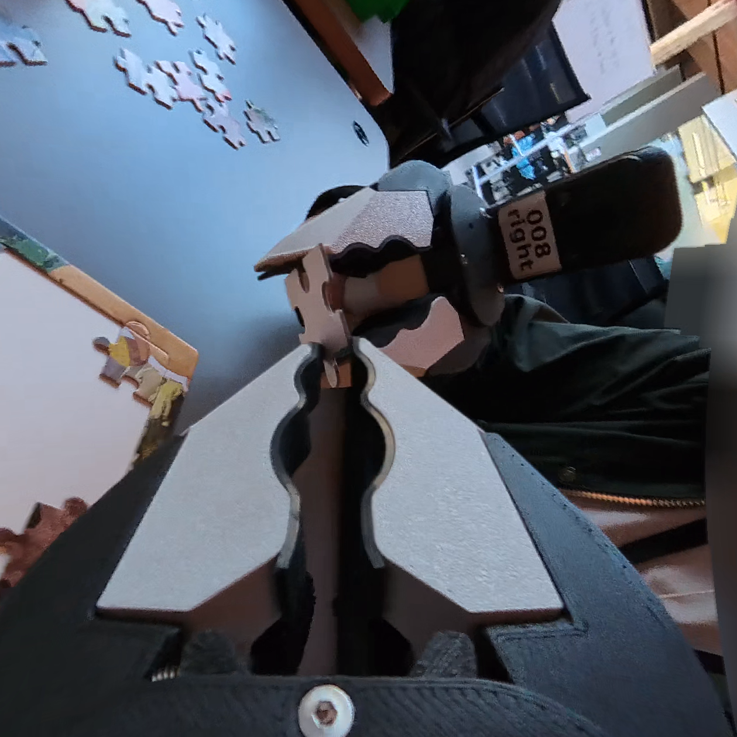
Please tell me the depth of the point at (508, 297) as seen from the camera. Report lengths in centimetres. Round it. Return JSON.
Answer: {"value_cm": 52}
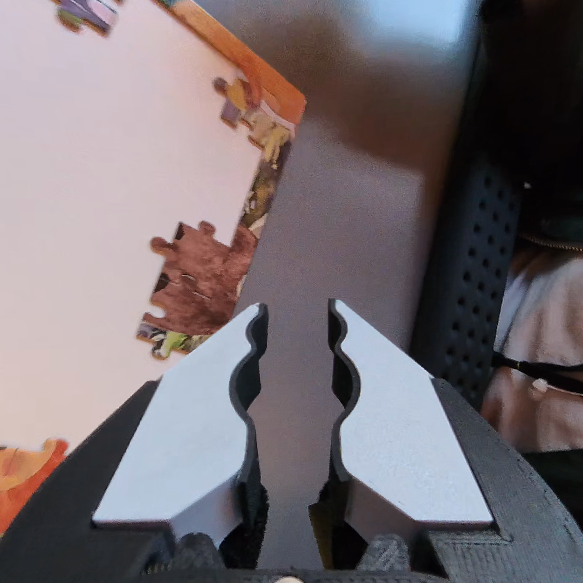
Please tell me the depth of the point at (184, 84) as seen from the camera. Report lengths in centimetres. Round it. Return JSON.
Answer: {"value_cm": 23}
